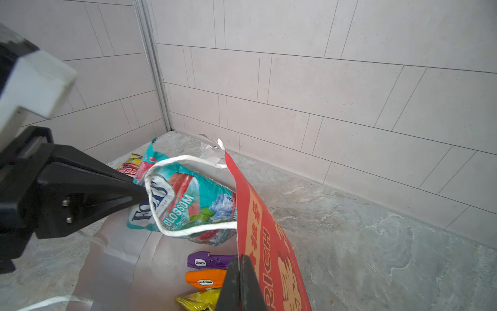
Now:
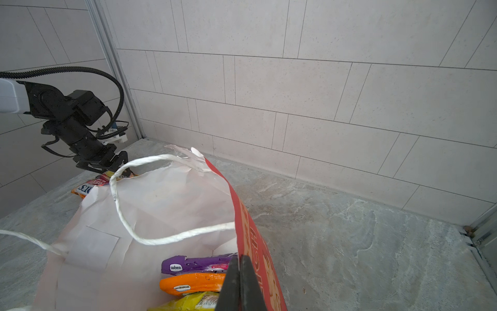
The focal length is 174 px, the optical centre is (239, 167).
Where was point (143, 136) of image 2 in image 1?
[171, 129]
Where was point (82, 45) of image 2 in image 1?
[126, 39]
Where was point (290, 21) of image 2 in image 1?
[337, 19]
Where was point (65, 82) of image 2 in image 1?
[109, 73]
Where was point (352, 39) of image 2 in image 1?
[408, 40]
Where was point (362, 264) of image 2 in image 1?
[397, 283]
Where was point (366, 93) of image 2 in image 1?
[417, 99]
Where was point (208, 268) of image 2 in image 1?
hidden
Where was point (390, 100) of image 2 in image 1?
[445, 109]
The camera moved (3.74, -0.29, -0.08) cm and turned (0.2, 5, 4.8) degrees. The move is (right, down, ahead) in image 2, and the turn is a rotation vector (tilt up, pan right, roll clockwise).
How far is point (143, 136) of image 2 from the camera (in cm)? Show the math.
Same point in image 1: (171, 129)
Lens distortion: small
With the camera's turn undone = (171, 129) rotated by (-0.2, -5, -4.8) degrees = (150, 135)
Parallax in x = 150 - 143 = 7 px, too small to triangulate
Depth ~ 85.4 cm
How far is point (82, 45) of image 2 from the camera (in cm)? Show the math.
Same point in image 1: (126, 39)
Lens distortion: small, but non-square pixels can throw off triangulation
Depth ~ 59.8 cm
